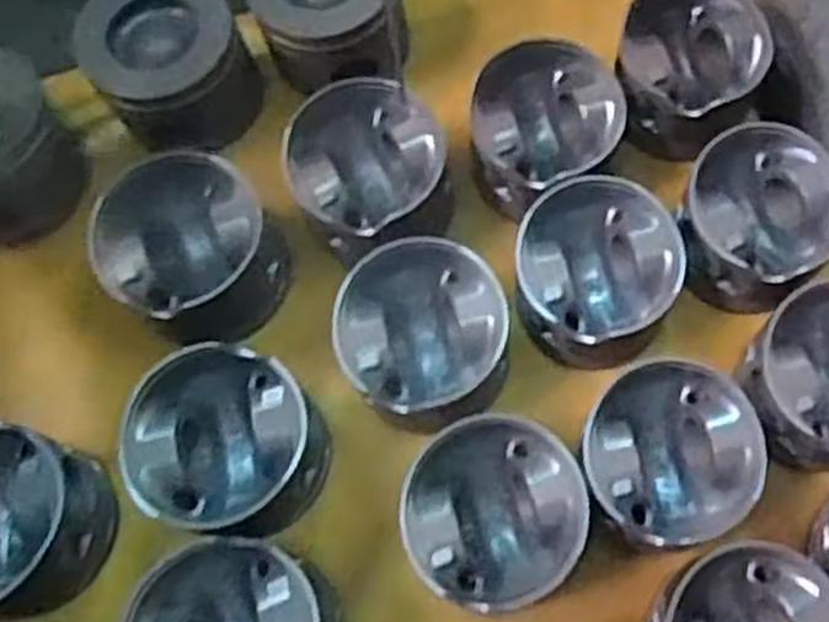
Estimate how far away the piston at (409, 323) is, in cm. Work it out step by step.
Endpoints: (422, 237), (422, 431)
Actual span ≈ 10.6 cm
Span in pixels = 431 − 237 = 194 px
Focal length ≈ 950 px
Distance from the camera = focal length × actual span ÷ span in pixels = 950 × 10.6 ÷ 194 = 51.9 cm
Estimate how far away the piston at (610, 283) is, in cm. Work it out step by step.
Endpoints: (600, 174), (600, 367)
Actual span ≈ 10.9 cm
Span in pixels = 367 − 174 = 193 px
Distance from the camera = focal length × actual span ÷ span in pixels = 950 × 10.9 ÷ 193 = 53.7 cm
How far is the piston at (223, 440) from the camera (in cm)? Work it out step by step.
Endpoints: (118, 443), (329, 441)
Actual span ≈ 11.0 cm
Span in pixels = √((329 − 118)² + (443 − 441)²) = 211 px
Distance from the camera = focal length × actual span ÷ span in pixels = 950 × 11.0 ÷ 211 = 49.5 cm
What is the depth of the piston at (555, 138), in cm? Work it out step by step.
Endpoints: (518, 43), (518, 221)
Actual span ≈ 10.7 cm
Span in pixels = 221 − 43 = 178 px
Distance from the camera = focal length × actual span ÷ span in pixels = 950 × 10.7 ÷ 178 = 57.1 cm
